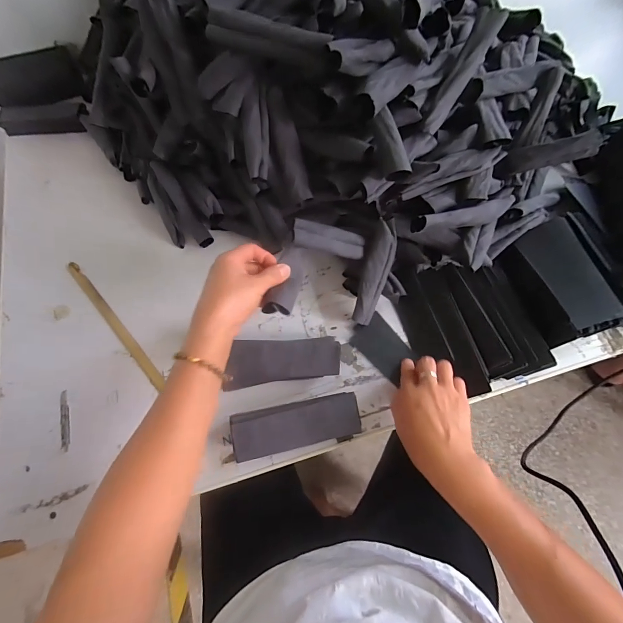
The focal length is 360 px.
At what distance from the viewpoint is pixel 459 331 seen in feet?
1.55

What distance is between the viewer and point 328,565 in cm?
39.4

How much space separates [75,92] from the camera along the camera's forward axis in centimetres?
72.7

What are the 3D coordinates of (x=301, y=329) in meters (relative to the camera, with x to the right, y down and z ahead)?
(-0.014, 0.025, 0.512)

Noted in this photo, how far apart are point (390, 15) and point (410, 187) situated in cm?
19.0

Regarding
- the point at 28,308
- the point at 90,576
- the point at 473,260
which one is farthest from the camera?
the point at 28,308

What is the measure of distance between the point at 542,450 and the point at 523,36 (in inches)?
44.37

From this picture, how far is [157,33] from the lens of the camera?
44.5 centimetres

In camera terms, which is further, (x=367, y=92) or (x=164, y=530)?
(x=367, y=92)

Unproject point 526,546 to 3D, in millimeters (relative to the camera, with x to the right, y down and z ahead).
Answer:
(197, 216, 326)

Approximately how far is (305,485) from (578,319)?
951 mm

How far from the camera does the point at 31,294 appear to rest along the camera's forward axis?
0.53 m

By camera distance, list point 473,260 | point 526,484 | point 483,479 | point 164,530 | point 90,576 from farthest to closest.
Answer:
point 526,484 → point 473,260 → point 483,479 → point 164,530 → point 90,576

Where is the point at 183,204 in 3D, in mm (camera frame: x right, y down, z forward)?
(-199, -166, 555)

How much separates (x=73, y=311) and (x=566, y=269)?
27.52 inches

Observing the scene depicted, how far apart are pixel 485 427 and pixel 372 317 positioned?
2.919 ft

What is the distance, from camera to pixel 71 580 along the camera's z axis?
25.1 cm

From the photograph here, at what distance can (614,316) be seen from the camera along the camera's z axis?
0.46 meters

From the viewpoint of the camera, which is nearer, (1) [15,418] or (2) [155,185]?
(1) [15,418]

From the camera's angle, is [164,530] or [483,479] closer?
[164,530]

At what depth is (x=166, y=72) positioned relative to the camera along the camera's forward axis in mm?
474

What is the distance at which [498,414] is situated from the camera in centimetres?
119.1

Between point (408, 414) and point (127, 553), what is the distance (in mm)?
288
